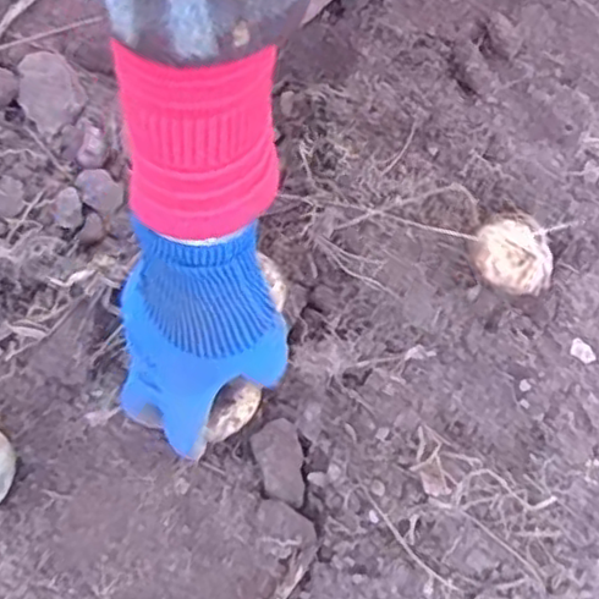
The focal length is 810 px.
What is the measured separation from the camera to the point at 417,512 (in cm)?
46.9

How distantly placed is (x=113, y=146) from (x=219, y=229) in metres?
0.194

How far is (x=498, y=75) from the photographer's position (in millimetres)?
542

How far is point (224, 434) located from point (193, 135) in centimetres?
24.2

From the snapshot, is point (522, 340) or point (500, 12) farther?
point (500, 12)

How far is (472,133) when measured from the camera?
1.761 ft

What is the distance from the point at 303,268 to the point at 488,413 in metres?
0.147

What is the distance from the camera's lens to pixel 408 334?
0.511m

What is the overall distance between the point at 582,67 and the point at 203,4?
0.360 m

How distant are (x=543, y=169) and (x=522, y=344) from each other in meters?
0.121

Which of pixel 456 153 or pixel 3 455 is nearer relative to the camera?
pixel 3 455

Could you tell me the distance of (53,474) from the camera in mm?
506

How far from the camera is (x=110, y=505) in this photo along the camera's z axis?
1.641 ft

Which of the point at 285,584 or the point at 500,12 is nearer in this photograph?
the point at 285,584

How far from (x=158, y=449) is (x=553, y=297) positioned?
10.45 inches

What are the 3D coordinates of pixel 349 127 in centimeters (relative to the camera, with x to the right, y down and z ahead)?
(3.3, -11.4, 53.0)

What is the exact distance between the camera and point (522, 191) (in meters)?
0.525

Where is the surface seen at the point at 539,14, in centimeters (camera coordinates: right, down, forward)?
(16.7, -19.8, 54.8)

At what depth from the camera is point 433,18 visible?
0.557 metres

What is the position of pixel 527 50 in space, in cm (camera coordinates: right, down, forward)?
(15.7, -17.1, 54.6)

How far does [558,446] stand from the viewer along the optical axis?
0.496 metres
